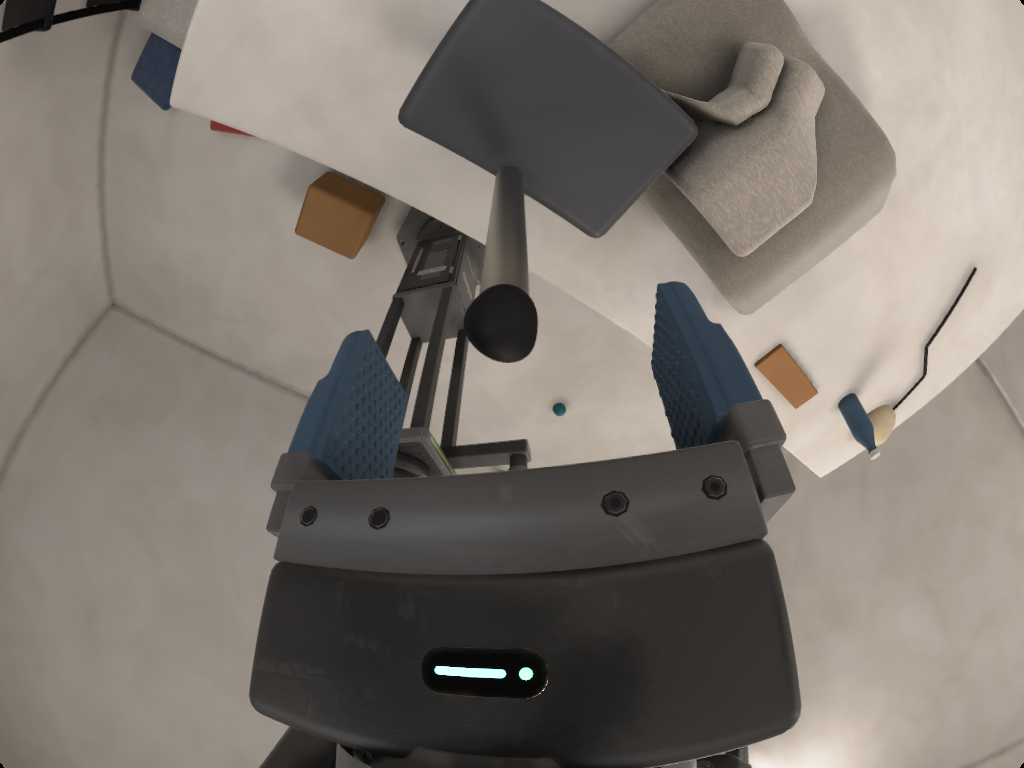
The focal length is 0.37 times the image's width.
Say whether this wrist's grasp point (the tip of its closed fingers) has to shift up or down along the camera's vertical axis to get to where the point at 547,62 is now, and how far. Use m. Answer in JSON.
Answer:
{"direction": "up", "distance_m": 0.274}

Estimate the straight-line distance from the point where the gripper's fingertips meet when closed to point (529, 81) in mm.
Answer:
297

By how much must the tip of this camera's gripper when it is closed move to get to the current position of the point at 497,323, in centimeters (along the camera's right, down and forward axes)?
(-0.8, -1.2, 2.8)

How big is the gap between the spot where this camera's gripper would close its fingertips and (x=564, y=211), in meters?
0.301

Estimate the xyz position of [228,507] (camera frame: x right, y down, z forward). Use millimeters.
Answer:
(-1295, 564, 1356)

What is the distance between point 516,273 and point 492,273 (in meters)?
0.012

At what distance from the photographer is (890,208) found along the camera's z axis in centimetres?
41.2

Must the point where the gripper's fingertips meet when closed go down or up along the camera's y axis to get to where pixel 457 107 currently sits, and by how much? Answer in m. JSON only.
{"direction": "up", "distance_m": 0.244}

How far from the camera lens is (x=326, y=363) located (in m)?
1.747

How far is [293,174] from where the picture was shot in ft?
3.451

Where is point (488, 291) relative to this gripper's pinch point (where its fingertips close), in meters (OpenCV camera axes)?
(-0.012, -0.028, 0.034)

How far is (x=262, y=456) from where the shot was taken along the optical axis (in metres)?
1.598

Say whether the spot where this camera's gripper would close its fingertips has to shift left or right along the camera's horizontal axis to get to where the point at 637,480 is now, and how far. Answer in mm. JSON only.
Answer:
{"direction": "right", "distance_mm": 20}

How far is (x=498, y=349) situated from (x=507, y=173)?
21.9cm

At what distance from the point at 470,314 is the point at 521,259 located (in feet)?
0.180

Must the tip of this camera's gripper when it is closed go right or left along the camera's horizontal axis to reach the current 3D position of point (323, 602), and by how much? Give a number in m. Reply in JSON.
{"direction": "left", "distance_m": 0.035}

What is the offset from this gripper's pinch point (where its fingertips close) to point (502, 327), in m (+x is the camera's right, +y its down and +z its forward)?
(-0.006, -0.011, 0.029)

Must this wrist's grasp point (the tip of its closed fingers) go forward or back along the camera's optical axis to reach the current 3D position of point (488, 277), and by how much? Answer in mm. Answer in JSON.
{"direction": "forward", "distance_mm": 55}

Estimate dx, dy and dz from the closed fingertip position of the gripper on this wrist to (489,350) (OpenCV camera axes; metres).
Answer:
(-0.011, -0.002, 0.034)

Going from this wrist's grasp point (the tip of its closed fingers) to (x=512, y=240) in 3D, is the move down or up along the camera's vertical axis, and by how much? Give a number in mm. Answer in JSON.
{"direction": "up", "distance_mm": 69}
